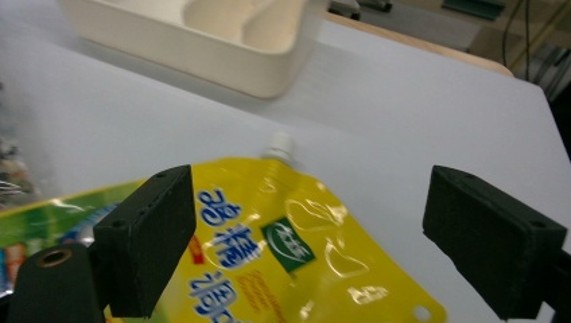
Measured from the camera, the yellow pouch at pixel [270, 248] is 15.9cm away.
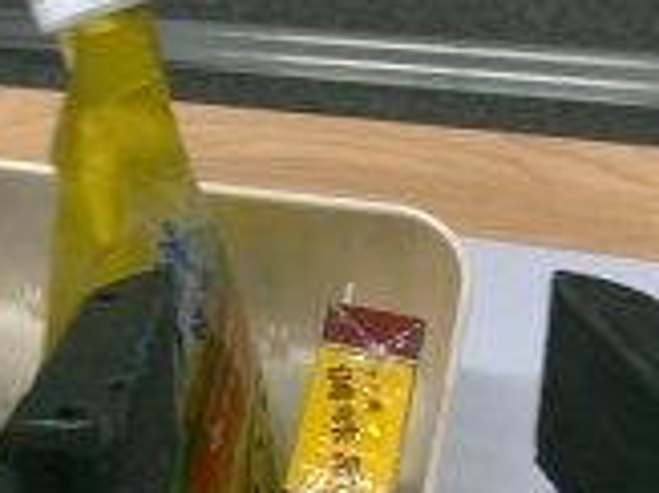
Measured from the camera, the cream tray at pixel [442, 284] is 25.5cm away.
